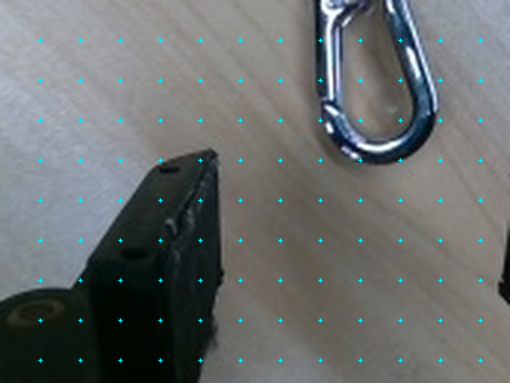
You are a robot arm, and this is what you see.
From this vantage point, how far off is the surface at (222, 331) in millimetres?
roughly 144 millimeters

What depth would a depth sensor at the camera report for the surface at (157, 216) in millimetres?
roughly 82 millimeters

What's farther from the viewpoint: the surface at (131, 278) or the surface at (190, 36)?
the surface at (190, 36)

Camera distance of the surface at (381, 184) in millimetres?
roughly 137 millimeters

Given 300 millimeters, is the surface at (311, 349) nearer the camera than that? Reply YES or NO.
YES

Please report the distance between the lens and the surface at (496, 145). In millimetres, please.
roughly 136 millimeters

